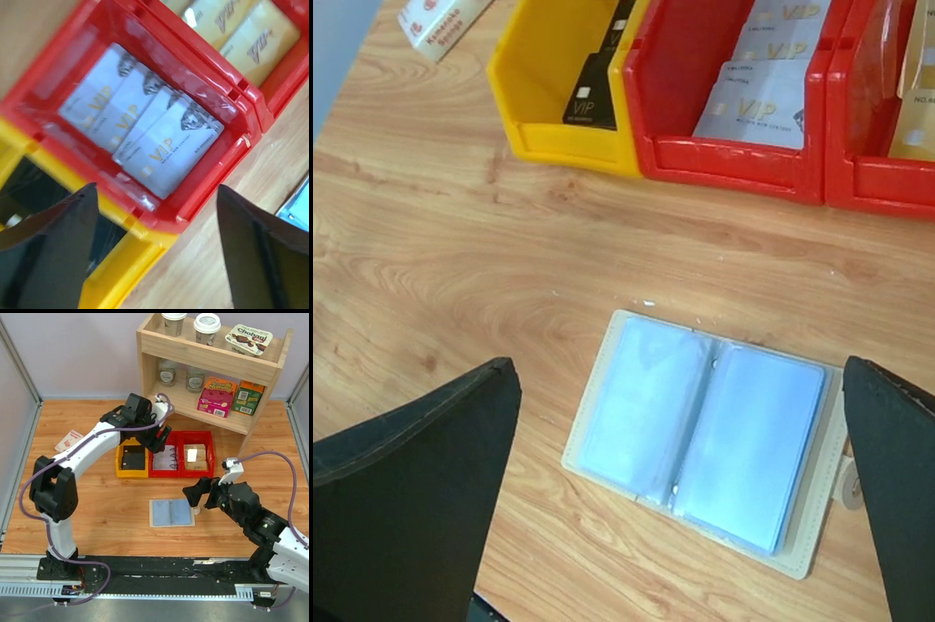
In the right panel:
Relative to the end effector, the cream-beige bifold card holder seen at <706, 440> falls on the right.
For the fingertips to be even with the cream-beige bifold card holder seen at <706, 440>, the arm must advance 0.056 meters.
